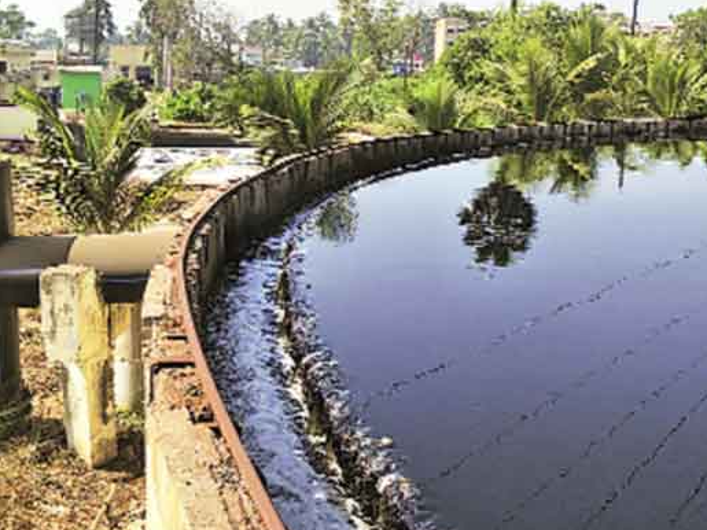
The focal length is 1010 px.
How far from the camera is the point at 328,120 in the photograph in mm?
16449

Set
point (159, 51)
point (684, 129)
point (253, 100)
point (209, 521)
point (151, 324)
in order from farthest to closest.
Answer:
point (159, 51), point (684, 129), point (253, 100), point (151, 324), point (209, 521)

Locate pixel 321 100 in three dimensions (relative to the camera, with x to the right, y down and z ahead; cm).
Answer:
(-51, -264, 1627)

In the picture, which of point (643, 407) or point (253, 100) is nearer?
point (643, 407)

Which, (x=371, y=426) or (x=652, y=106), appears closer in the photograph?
(x=371, y=426)

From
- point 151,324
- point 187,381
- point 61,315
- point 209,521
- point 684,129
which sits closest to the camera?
point 209,521

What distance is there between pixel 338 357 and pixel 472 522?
2563mm

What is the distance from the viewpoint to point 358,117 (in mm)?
28581

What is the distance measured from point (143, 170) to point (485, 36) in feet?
52.8

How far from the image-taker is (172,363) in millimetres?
4218

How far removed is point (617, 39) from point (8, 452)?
24678mm

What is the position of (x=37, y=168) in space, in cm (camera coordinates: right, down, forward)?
(-262, -81, 825)

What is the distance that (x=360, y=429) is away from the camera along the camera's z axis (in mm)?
6085

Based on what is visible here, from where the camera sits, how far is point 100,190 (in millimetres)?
8116

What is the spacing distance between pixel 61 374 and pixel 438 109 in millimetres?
16886

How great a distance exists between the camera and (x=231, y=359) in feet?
23.9

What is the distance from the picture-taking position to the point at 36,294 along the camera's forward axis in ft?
20.3

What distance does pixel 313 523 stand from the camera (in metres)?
5.01

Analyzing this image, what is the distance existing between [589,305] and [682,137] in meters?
19.8

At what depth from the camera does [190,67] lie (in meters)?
47.2

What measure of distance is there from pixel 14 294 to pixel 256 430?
5.72 feet

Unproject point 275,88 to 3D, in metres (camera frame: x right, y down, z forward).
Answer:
(-1.25, -2.82, 16.12)

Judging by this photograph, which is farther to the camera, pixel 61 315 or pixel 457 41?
pixel 457 41
